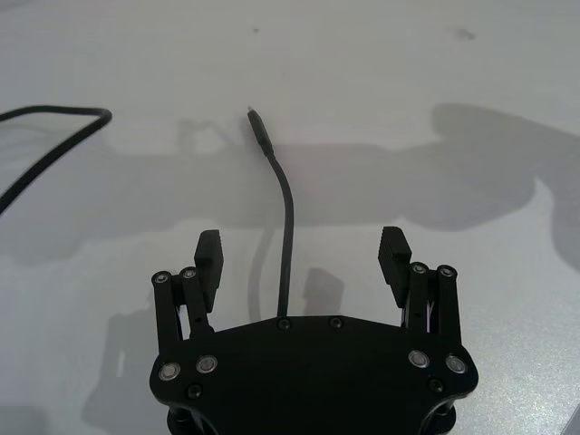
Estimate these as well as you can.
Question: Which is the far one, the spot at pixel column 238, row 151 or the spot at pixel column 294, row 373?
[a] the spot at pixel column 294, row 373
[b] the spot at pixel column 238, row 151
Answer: [b]

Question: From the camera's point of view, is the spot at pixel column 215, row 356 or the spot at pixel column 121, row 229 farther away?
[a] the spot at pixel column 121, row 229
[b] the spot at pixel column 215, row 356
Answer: [a]

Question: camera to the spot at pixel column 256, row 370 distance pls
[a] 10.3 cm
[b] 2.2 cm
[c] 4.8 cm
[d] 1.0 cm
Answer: [a]

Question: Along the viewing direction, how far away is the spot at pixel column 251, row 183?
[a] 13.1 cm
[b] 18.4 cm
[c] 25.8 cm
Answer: [c]

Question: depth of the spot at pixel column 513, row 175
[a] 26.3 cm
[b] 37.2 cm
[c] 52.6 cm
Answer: [a]

